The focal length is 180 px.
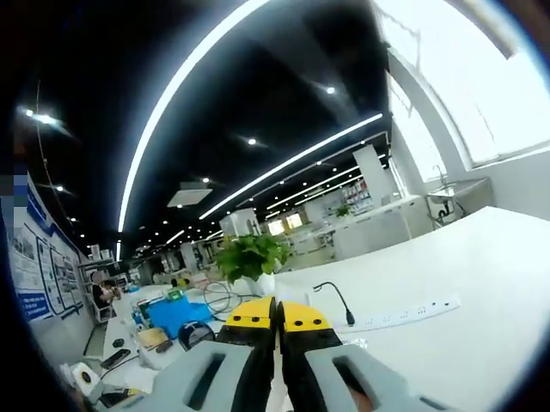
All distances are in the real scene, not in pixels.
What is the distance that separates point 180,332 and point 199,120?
276.0 centimetres

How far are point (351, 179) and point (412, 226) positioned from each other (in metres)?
2.92

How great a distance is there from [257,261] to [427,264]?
67.1cm

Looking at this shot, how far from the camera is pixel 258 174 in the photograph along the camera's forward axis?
4.61m

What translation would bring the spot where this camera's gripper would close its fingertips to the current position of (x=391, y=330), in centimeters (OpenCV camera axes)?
(20.1, 18.2, 13.4)

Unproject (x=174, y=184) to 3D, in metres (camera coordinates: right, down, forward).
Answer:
(-2.468, -0.600, 3.497)

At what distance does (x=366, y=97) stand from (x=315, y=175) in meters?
2.67

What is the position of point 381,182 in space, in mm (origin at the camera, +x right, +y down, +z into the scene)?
(2737, -837, 4626)

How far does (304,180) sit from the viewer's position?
5.13 metres

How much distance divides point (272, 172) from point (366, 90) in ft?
9.68

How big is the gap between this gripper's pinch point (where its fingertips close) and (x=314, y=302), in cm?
50.8

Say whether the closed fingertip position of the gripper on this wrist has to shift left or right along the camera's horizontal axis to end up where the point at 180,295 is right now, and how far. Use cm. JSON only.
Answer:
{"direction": "left", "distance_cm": 39.9}

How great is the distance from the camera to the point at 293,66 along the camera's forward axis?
1880mm

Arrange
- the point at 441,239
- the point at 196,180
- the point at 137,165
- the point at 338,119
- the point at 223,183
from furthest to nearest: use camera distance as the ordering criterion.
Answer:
the point at 223,183 → the point at 196,180 → the point at 338,119 → the point at 137,165 → the point at 441,239

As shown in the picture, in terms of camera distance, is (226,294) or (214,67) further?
(214,67)

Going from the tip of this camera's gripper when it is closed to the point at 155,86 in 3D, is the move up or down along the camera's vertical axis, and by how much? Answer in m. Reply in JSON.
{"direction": "up", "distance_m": 1.438}

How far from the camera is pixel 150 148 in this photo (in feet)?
7.22

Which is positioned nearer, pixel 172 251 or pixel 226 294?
pixel 226 294

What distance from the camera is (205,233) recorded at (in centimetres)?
506.8

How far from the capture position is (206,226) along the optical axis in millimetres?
5135

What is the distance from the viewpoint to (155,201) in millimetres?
3649

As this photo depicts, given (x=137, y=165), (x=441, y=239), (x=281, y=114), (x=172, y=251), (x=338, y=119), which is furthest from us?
(x=172, y=251)

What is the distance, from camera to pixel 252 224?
16.266ft

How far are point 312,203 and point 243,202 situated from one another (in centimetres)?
198.5

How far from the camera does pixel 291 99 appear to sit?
100.45 inches

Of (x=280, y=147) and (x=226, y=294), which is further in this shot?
(x=280, y=147)

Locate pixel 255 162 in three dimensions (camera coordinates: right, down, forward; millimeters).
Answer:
(-690, -1136, 4067)
